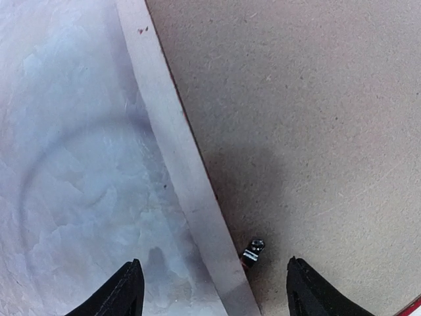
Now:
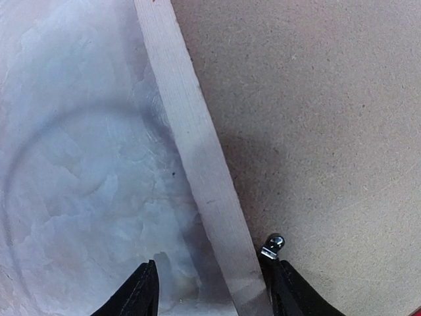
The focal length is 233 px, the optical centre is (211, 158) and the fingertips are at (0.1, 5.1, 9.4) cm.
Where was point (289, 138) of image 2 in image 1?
[265, 152]
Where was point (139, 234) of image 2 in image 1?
[136, 240]
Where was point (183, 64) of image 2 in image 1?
[168, 91]
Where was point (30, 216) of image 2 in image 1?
[38, 226]
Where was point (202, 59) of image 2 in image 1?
[185, 85]
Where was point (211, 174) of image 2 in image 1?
[195, 187]
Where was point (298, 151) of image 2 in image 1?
[273, 164]
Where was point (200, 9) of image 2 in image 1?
[183, 37]
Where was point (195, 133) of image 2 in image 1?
[179, 153]
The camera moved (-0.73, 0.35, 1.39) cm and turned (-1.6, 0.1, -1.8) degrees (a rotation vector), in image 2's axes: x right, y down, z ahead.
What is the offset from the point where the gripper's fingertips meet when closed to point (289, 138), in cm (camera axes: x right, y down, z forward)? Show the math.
In image 1: (265, 152)
Lens distortion: too large to triangulate
Estimated depth ≈ 9.6 cm
Right of the camera ≈ 3.4 cm
Down from the camera ≈ -0.9 cm
From the fingertips = (right, down, depth) - fingertips = (3.4, -0.9, 9.6) - (0.1, 5.1, 9.4) = (3.3, -6.0, 0.2) cm
Between the fingers? no
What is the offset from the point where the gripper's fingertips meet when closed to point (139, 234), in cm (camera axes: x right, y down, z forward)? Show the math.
In image 1: (136, 240)
Lens distortion: too large to triangulate
Estimated depth ≈ 10.6 cm
Right of the camera ≈ -3.5 cm
Down from the camera ≈ 3.7 cm
From the fingertips = (right, down, depth) - fingertips = (-3.5, 3.7, 10.6) - (0.1, 5.1, 9.4) = (-3.6, -1.4, 1.2) cm
Between the fingers? no
